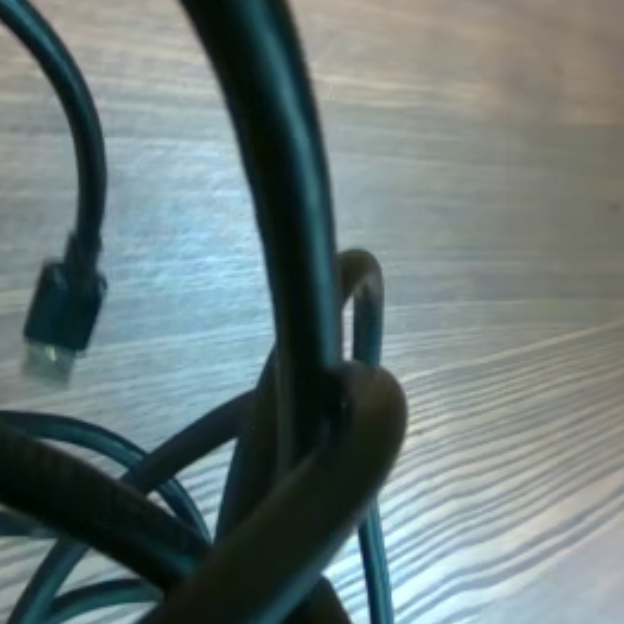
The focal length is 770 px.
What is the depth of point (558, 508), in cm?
46.9
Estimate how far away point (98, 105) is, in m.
0.231
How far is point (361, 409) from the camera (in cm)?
8.1
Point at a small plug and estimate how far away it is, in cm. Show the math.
Pixel: (72, 285)
Opposite edges: (41, 377), (78, 266)
Span in pixels = √((78 - 41)² + (377 - 266)²) = 117 px
Real span ≈ 3.5 cm
Depth = focal length × real span / span in pixels = 770 × 3.5 / 117 = 23.0 cm
